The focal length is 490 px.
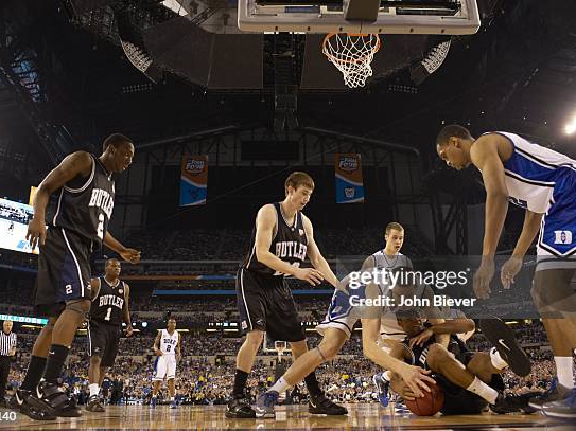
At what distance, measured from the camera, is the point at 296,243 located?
4.22 m

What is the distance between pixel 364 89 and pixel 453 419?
47.8ft

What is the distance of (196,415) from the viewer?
5.05 metres

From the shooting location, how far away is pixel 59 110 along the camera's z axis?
53.5ft

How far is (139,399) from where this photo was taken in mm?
16121

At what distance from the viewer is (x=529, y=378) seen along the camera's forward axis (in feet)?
47.2

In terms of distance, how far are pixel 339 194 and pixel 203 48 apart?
23.6 feet

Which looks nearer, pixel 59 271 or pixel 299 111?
pixel 59 271

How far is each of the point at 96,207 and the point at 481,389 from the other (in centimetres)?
295

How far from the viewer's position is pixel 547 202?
285 cm

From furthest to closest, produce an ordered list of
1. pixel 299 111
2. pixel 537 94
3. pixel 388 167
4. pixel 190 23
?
1. pixel 388 167
2. pixel 299 111
3. pixel 537 94
4. pixel 190 23

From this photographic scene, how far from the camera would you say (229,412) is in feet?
12.8

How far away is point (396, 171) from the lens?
2446 centimetres

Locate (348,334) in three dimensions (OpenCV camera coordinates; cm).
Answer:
(46, 91, 379)

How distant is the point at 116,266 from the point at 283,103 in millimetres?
9836

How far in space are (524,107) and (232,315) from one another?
16030 millimetres

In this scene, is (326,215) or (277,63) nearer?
(277,63)

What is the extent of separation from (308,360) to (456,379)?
102 cm

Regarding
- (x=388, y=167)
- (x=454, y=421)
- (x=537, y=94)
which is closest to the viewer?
(x=454, y=421)

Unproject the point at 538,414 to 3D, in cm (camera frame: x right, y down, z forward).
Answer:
(157, 125, 312)

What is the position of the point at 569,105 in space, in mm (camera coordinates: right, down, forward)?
(8284, -3253, 14698)

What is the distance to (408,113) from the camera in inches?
750

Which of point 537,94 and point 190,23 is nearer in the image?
point 190,23
